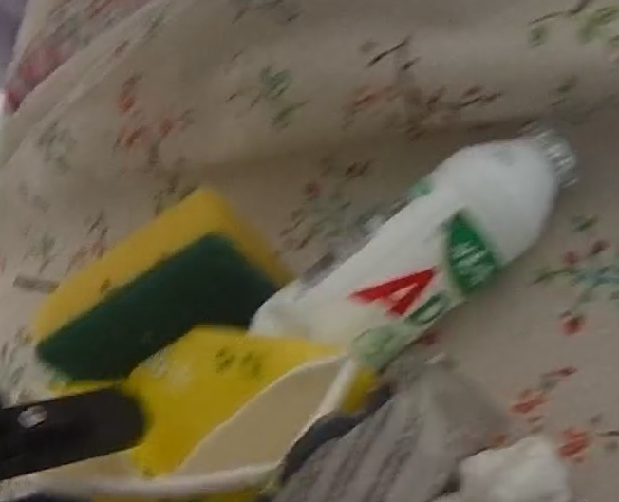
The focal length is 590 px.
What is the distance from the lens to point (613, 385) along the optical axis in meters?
0.160

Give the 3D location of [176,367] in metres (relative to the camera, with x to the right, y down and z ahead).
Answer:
(-0.041, 0.035, 0.191)

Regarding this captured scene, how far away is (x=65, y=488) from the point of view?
166 millimetres

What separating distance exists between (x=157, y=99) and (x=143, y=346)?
0.132 metres

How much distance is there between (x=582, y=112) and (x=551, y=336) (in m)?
0.083

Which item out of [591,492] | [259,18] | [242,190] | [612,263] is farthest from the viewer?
[242,190]

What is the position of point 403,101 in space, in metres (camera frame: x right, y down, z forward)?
(0.034, -0.056, 0.232)

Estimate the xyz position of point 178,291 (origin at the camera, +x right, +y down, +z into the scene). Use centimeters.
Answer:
(-4.2, 1.3, 20.3)

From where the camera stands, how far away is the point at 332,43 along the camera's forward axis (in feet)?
0.753

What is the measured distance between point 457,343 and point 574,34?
4.27 inches

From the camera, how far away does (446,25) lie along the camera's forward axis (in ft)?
0.677

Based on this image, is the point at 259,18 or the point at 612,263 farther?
the point at 259,18

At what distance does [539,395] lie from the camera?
6.75 inches

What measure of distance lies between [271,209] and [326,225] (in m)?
0.035

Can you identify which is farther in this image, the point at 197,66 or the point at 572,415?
the point at 197,66

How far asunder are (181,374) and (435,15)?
0.144m

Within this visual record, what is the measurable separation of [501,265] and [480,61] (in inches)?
2.76

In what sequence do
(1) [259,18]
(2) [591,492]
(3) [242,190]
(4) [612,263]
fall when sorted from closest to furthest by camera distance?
(2) [591,492]
(4) [612,263]
(1) [259,18]
(3) [242,190]

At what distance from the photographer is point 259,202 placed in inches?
11.47

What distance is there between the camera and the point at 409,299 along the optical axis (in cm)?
19.2

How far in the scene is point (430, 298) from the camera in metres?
0.193

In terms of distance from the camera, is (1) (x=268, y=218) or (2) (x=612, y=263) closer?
(2) (x=612, y=263)

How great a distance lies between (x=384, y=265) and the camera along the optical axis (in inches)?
7.64
